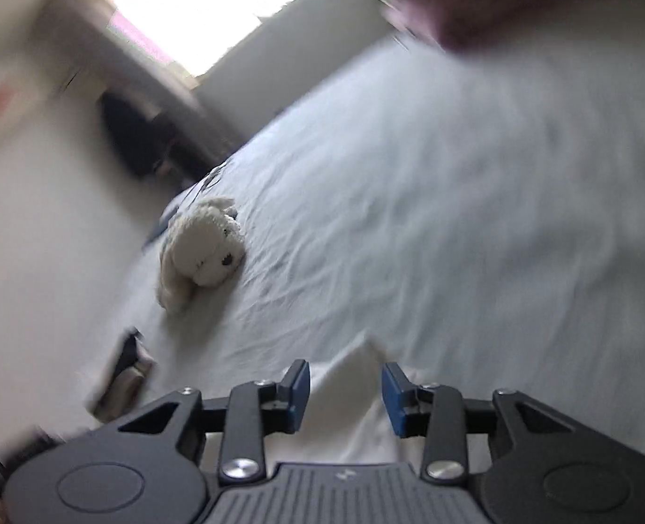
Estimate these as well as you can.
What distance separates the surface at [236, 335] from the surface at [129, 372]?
Looks like 0.27 meters.

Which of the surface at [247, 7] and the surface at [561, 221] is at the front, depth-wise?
The surface at [561, 221] is in front.

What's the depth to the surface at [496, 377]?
The camera is 0.18 meters from the surface at [496, 377].

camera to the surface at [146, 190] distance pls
I'd say 2.36 meters.

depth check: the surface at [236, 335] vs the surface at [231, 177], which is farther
The surface at [231, 177], by depth.

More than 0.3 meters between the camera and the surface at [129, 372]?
Yep

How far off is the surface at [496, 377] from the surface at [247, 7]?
Best guess: 2.63 meters.

